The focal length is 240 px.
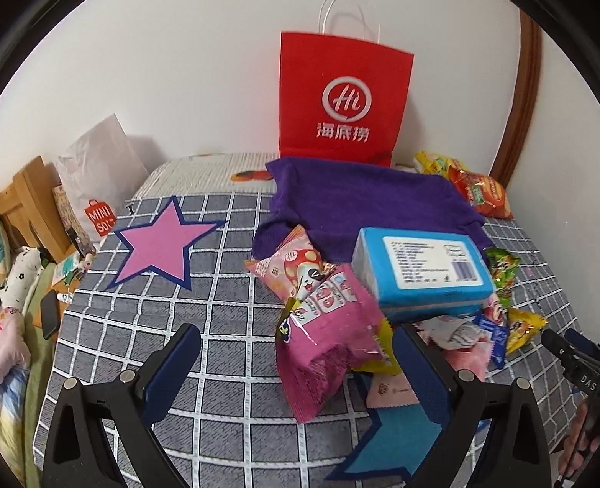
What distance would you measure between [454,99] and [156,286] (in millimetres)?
732

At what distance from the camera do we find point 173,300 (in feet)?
0.723

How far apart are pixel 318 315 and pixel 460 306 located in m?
0.169

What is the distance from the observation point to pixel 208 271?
0.844 feet

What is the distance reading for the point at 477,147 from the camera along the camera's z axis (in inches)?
20.35

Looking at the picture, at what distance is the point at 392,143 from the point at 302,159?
0.181 metres

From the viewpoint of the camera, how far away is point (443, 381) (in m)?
0.059

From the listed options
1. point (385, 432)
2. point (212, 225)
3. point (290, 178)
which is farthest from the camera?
point (290, 178)

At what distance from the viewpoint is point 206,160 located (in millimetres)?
473

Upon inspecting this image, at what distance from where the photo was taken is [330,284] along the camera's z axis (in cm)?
18.2

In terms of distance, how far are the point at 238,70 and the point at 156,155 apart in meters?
0.282

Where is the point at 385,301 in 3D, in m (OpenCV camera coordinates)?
(0.073, 0.048, 0.187)

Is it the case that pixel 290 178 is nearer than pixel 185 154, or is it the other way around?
pixel 290 178

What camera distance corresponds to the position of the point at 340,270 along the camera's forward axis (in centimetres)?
19.9

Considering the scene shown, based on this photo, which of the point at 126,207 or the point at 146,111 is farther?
the point at 146,111

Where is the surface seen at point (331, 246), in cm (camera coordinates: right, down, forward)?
(3.6, 0.3, 26.8)

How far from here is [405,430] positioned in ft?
0.453

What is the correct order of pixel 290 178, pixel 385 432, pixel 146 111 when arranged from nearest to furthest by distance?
pixel 385 432, pixel 290 178, pixel 146 111

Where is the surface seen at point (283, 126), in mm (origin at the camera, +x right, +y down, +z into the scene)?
(-28, -208, 381)

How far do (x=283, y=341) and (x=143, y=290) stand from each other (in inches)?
7.08

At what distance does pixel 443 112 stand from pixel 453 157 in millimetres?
146

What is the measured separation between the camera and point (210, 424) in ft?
0.450

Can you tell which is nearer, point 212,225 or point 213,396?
point 213,396
